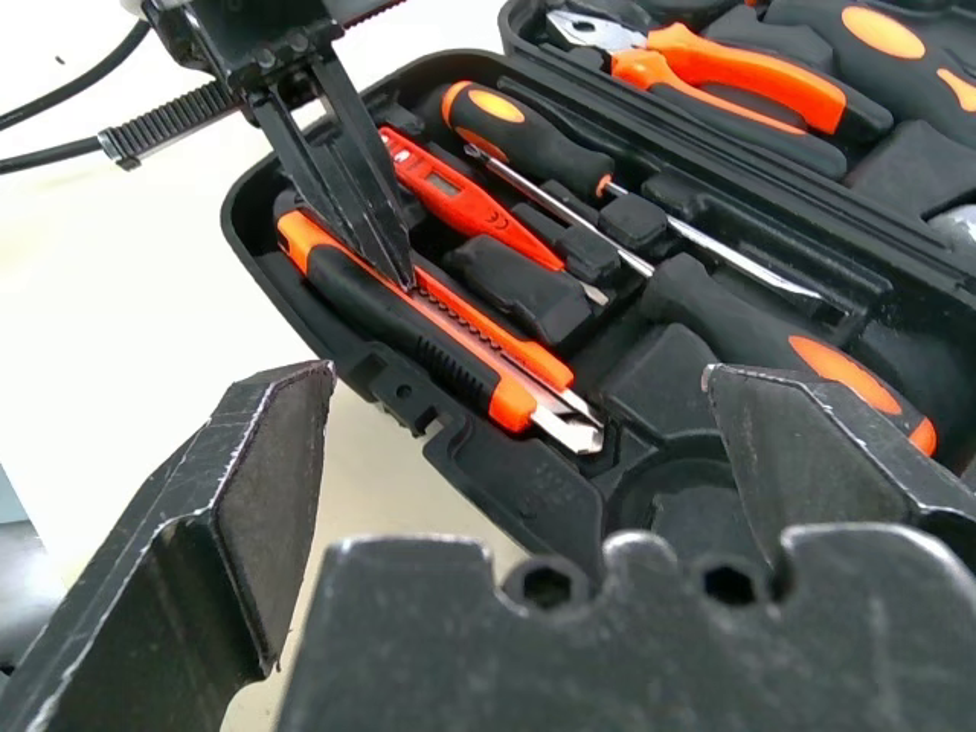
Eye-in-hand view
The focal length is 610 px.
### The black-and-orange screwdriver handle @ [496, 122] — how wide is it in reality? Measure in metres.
roughly 0.023 m

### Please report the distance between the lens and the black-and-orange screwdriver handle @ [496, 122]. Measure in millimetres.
roughly 239 mm

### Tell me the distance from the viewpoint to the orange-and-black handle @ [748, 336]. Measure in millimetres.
roughly 175 mm

